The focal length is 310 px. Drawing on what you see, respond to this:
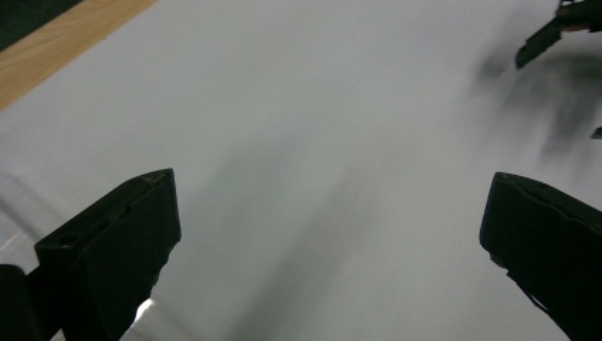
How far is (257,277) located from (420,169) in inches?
6.21

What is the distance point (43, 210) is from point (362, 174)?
25.0 cm

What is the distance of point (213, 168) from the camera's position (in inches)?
9.98

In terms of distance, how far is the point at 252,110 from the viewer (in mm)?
280

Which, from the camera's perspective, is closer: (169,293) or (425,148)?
(169,293)

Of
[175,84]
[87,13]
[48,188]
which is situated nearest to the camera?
[48,188]

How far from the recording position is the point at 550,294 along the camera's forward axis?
69mm

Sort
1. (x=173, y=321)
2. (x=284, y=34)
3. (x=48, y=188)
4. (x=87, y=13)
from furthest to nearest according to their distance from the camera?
(x=87, y=13)
(x=284, y=34)
(x=48, y=188)
(x=173, y=321)

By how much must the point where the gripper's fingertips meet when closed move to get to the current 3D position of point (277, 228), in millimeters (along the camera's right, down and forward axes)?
(-28, 41, 122)

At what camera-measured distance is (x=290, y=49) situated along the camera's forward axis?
314 millimetres

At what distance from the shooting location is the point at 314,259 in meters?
0.225

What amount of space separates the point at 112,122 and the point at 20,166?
7.6 centimetres

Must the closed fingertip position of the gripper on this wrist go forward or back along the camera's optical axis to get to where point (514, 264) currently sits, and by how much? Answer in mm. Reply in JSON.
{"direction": "back", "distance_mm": 34}

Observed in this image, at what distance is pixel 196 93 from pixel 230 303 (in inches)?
7.36

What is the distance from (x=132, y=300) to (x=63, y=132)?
26.3 centimetres

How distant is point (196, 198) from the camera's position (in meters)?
0.241

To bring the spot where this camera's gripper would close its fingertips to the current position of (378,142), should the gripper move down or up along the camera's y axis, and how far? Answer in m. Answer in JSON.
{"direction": "up", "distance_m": 0.026}

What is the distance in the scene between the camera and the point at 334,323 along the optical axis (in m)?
0.207

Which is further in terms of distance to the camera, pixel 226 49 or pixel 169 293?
pixel 226 49

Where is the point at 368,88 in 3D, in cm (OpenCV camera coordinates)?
(6.4, -7.8, 29.5)

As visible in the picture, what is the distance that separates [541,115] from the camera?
0.289m

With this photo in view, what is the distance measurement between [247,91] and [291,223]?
0.134 m

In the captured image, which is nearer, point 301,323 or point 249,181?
point 301,323

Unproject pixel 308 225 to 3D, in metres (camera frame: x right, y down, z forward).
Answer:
(0.006, 0.041, 0.235)

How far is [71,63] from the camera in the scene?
0.298m

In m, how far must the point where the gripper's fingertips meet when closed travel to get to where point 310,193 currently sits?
0.136

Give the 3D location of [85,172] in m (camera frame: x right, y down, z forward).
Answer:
(-0.174, 0.001, 0.247)
